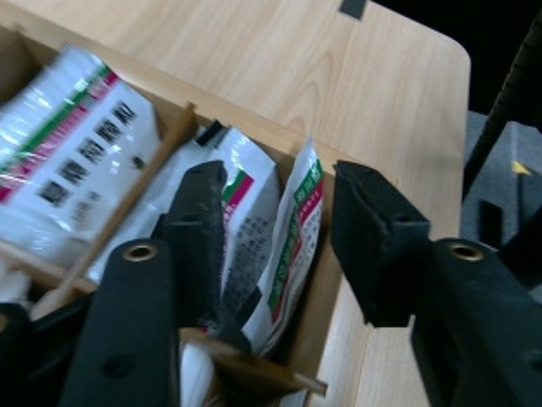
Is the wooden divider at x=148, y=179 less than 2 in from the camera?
no
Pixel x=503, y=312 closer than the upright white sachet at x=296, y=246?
yes
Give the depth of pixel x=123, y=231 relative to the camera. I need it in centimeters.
about 10.8 cm
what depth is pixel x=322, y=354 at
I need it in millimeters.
about 100 mm
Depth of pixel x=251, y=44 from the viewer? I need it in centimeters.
about 27.5 cm
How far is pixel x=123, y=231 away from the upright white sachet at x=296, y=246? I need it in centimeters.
about 5.3 cm
